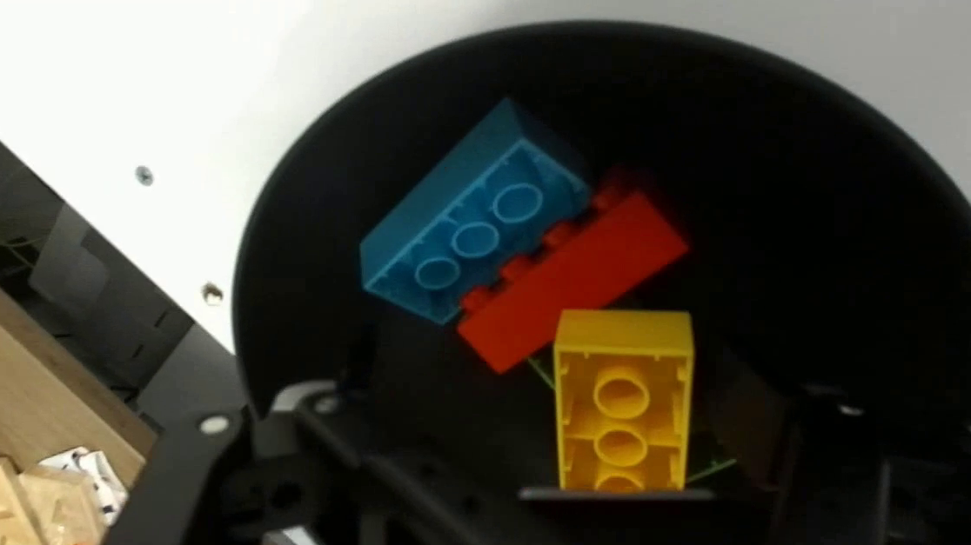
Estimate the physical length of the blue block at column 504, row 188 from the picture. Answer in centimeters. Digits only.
5.9
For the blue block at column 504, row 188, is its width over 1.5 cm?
yep
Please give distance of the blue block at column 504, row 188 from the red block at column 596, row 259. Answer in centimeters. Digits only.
2.9
